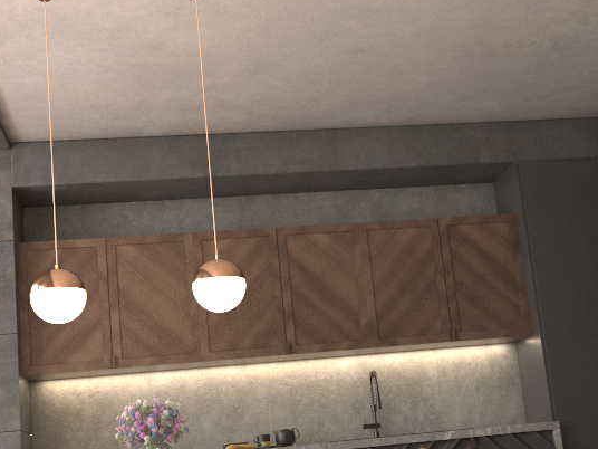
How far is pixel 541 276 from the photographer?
666cm

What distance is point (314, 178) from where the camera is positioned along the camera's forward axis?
681cm

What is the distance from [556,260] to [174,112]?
2748 millimetres

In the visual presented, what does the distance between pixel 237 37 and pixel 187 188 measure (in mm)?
1724

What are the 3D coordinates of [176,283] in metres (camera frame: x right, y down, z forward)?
(-0.80, 0.39, 6.49)

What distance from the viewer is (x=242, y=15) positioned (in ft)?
16.5

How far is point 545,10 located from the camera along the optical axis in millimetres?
5293

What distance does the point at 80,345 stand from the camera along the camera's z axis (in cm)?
630

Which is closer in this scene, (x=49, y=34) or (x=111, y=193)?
(x=49, y=34)

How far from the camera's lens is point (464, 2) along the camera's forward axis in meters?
5.12

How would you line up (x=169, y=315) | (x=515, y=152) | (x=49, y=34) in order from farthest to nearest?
(x=515, y=152) > (x=169, y=315) > (x=49, y=34)

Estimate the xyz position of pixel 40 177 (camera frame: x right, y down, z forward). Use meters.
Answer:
(-1.67, -0.30, 6.41)

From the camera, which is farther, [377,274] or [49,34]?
[377,274]

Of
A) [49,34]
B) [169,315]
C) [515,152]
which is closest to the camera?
[49,34]

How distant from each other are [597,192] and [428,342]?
1.60m

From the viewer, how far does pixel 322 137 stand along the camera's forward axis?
6.73m

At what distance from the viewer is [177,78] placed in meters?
5.71

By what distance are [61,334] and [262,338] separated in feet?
4.23

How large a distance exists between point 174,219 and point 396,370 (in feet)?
6.19

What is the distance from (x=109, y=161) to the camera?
6500 mm

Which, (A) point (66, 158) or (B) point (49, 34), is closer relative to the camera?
(B) point (49, 34)

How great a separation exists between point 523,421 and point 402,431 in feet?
2.91

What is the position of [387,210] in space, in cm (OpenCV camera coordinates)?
(65, -10, 717)
